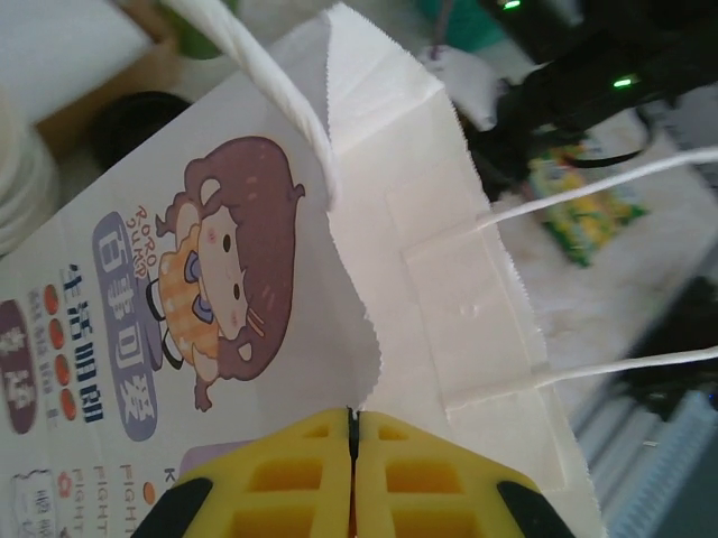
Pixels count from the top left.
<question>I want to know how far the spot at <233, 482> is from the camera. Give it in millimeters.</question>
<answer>Its depth is about 64 mm.</answer>
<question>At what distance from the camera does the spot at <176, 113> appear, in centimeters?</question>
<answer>Around 36.4 cm.</answer>
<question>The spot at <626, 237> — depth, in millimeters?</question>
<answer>That's 529 mm.</answer>
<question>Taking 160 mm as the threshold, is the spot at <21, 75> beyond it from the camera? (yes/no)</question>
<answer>yes</answer>
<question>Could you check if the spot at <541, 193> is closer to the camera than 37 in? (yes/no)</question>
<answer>yes</answer>
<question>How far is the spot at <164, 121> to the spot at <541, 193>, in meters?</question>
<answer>They're about 0.381 m apart.</answer>
